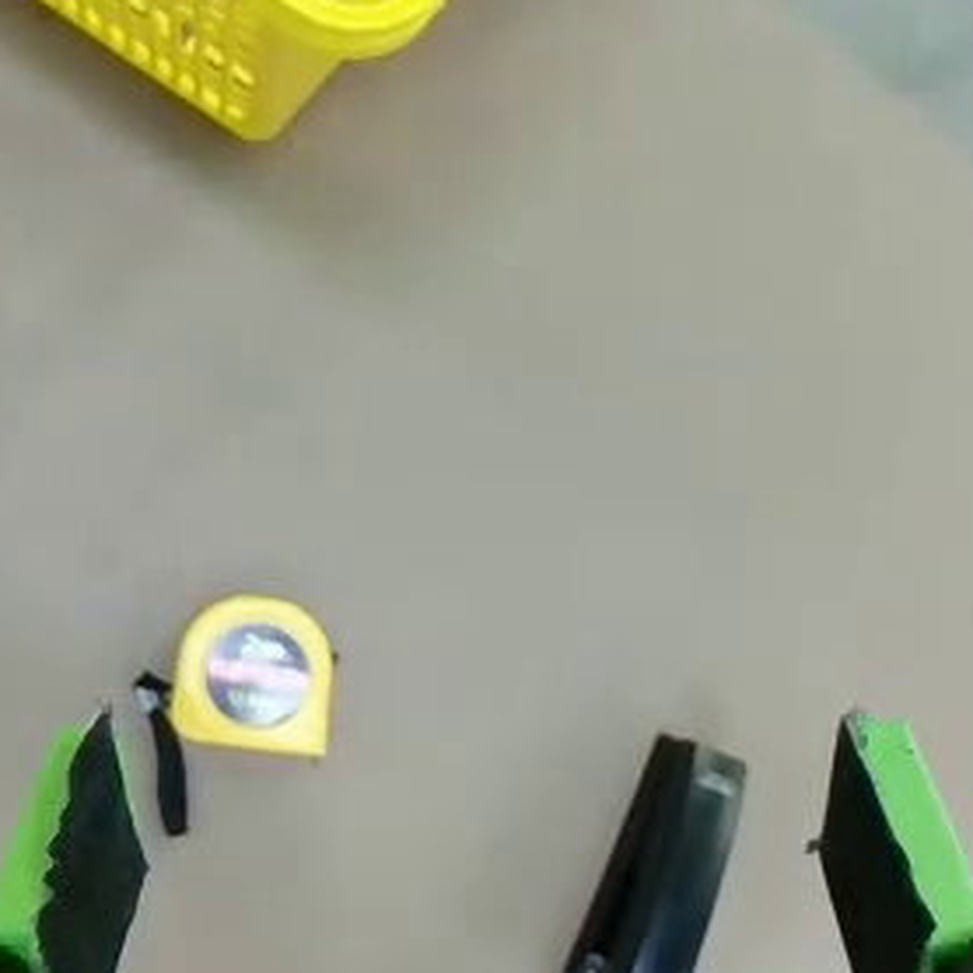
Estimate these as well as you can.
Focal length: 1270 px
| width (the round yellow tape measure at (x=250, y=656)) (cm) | 5.6 |
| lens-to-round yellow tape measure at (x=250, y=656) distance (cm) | 45.8 |
